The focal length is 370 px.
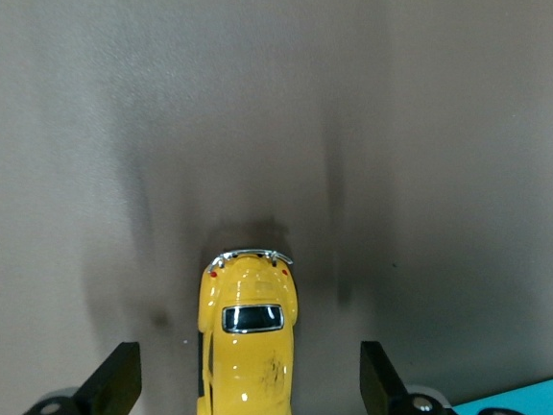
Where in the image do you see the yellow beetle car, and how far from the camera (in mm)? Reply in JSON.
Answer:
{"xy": [248, 342], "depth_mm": 146}

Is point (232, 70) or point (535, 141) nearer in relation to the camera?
point (232, 70)

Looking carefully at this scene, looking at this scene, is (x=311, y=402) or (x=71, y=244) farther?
(x=311, y=402)

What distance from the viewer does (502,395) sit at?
0.743ft

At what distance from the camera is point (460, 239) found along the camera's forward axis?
0.680 ft

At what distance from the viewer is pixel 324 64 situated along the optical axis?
6.97 inches

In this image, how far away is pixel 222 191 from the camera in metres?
0.178

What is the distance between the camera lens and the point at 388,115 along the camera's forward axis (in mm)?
187

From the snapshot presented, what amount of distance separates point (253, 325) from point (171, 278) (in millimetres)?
55

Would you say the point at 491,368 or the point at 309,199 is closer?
the point at 309,199

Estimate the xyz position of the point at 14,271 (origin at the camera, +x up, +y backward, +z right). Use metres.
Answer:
(-0.029, -0.166, -0.118)

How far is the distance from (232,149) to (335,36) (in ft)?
0.237

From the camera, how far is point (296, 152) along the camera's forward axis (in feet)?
0.596

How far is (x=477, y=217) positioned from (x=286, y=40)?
0.460 feet

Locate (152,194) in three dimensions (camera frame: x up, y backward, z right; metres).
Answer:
(0.006, -0.172, -0.058)

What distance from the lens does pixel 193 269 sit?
0.594 ft

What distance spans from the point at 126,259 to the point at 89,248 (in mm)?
17

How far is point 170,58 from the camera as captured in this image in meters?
0.164
